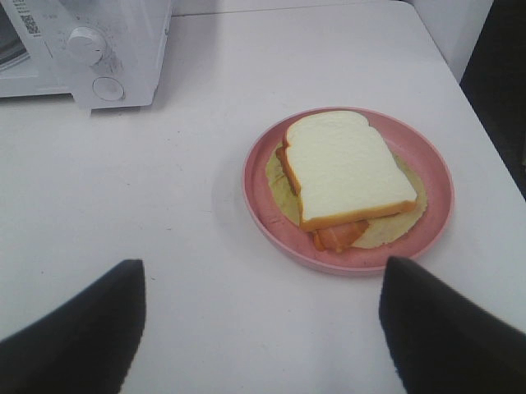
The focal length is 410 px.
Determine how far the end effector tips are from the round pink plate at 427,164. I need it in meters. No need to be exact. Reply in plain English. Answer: 0.36 metres away.
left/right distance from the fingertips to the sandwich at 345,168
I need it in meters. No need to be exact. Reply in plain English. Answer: I'd say 0.08 metres to the right.
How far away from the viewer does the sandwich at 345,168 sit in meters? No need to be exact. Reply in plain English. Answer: Approximately 0.39 metres.
